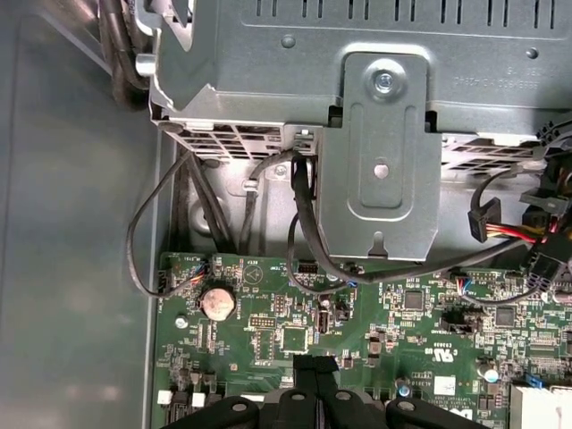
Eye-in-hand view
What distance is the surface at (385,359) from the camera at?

8.7 inches, roughly.

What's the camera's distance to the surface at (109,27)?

4.8 inches, roughly.

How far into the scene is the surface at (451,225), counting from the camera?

Roughly 9.3 inches from the viewpoint.

